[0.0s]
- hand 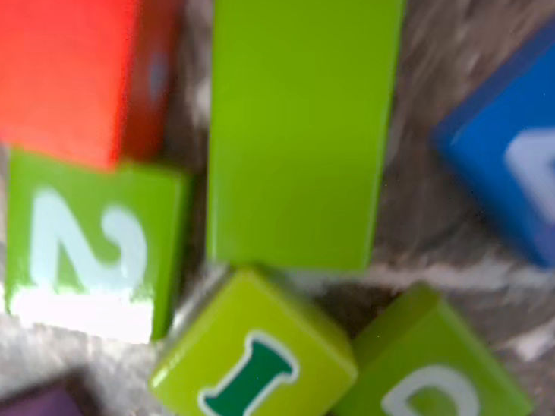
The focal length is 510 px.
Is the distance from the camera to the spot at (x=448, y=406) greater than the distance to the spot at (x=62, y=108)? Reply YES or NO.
YES
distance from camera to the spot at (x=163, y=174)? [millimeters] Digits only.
88
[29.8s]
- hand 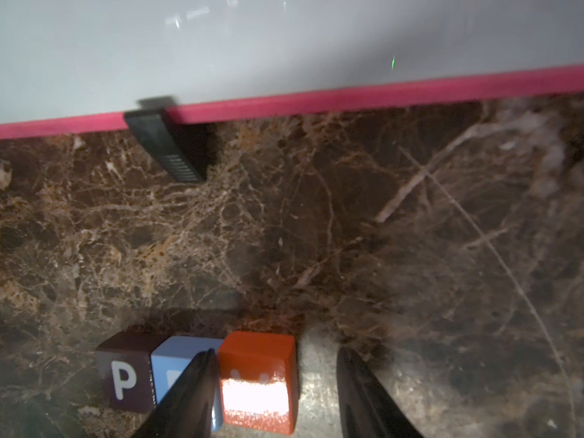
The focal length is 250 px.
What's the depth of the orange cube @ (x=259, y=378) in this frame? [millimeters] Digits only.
92
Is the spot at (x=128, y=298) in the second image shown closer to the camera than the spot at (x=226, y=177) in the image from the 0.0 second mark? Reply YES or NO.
NO
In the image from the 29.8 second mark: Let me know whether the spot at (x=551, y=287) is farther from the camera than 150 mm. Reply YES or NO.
NO
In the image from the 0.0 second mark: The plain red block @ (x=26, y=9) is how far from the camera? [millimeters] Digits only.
72
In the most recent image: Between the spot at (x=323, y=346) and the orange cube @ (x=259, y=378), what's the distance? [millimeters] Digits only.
29
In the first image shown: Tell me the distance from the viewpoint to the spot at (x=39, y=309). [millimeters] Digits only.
92
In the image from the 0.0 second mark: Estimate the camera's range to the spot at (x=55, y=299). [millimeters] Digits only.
91
